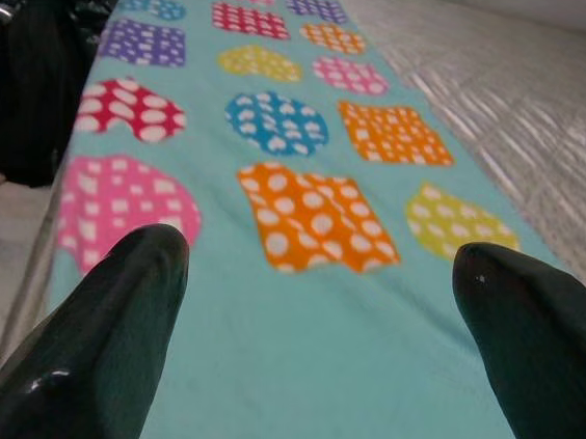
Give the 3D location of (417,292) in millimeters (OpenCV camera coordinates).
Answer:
(102, 60, 346)

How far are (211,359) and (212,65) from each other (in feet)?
1.434

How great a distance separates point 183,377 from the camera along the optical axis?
252 mm

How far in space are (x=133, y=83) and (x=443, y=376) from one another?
1.455 ft

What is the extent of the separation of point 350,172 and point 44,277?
0.306 m

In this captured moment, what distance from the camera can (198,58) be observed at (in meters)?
0.589

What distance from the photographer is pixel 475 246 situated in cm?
9.7

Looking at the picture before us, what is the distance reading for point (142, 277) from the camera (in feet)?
0.247

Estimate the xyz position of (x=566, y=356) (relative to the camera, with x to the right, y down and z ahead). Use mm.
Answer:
(42, 21, 63)

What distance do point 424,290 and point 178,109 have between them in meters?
0.325

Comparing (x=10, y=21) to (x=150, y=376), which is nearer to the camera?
(x=150, y=376)

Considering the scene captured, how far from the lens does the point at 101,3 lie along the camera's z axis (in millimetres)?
808

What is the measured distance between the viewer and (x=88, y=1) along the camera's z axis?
0.799 metres

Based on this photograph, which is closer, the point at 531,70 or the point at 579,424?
the point at 579,424

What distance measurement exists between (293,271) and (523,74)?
0.878 metres

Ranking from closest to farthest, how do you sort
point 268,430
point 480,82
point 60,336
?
point 60,336, point 268,430, point 480,82

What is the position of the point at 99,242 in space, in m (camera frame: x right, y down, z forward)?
(-0.144, 0.017, 0.316)

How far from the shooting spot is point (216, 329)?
28.1cm

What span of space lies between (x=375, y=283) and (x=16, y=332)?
0.252 metres

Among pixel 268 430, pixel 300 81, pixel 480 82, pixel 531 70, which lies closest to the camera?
pixel 268 430

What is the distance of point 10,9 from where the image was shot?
0.947 m

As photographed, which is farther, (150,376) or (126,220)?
(126,220)

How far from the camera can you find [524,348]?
0.074 m
